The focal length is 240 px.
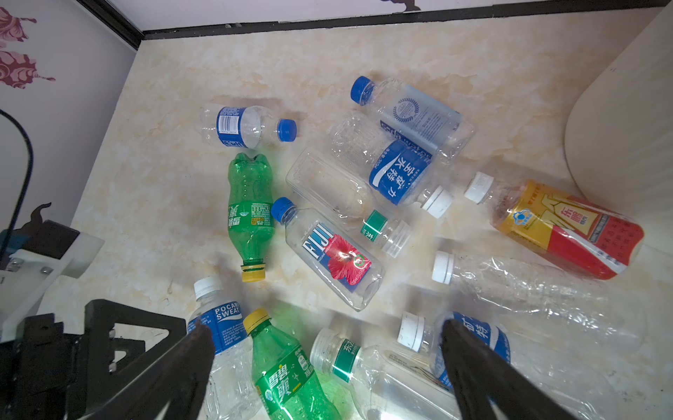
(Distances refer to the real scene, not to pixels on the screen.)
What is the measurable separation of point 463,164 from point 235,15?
19.98 inches

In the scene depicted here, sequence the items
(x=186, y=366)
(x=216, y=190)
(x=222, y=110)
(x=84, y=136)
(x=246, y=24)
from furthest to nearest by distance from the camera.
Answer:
1. (x=84, y=136)
2. (x=246, y=24)
3. (x=216, y=190)
4. (x=222, y=110)
5. (x=186, y=366)

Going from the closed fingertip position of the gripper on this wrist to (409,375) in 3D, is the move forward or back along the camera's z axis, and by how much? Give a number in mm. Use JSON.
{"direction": "forward", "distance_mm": 134}

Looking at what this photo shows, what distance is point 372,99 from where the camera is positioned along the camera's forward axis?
315 mm

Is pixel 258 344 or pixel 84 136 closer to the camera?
pixel 258 344

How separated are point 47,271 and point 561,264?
1.530 ft

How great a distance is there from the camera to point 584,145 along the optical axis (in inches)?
10.09

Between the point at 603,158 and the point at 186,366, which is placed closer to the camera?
the point at 186,366

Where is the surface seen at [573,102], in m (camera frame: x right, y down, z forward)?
(0.299, -0.109, 0.284)

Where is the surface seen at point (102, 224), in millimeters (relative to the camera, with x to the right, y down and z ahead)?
(-426, 45, 447)

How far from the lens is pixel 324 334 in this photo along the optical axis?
0.895ft

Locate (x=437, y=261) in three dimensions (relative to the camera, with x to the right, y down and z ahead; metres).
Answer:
(0.121, 0.064, 0.257)

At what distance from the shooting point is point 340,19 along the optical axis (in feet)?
1.384

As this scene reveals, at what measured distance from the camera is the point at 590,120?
0.263m

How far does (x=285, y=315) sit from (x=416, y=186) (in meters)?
0.231

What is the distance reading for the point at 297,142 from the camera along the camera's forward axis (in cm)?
37.5

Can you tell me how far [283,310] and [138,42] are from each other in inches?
26.87

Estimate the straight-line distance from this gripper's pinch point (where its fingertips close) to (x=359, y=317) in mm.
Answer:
222

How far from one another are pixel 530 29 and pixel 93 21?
818 millimetres

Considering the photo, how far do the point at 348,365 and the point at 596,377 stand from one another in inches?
9.28

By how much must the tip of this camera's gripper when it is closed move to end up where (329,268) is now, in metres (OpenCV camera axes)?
(0.004, 0.023, 0.172)

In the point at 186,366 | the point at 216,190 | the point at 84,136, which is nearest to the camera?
the point at 186,366

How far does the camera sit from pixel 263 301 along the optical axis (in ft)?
1.088

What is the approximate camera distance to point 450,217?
291 millimetres

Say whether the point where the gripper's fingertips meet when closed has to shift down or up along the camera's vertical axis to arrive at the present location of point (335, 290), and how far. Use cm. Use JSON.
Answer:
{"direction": "down", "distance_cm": 4.7}

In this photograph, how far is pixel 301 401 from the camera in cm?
24.2

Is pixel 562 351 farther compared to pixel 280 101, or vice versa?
pixel 280 101
